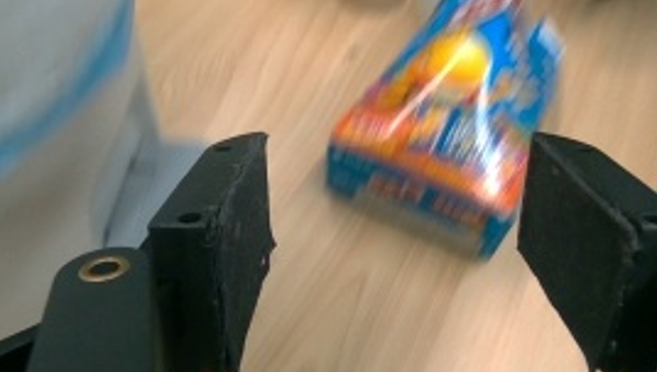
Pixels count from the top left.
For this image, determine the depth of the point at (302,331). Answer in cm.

I'd estimate 23.3 centimeters.

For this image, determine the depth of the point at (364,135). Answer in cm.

I'd estimate 24.4 centimeters.

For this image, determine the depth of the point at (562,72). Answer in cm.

I'd estimate 34.2 centimeters.

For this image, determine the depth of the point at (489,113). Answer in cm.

I'd estimate 24.3 centimeters.

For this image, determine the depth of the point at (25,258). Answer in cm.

I'd estimate 17.2 centimeters.

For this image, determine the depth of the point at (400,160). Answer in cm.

I'd estimate 23.8 centimeters.

